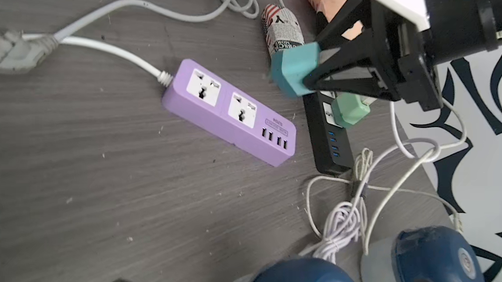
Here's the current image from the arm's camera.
Q: If the arm carries something sideways from the purple power strip near (205, 100) to the black power strip near (329, 138), which direction does it move across the picture, right or left?
A: right
Q: If a caption for this image read 'the purple power strip near (205, 100) is on the left, the black power strip near (329, 138) is on the right', would the caption contain an error?
A: no
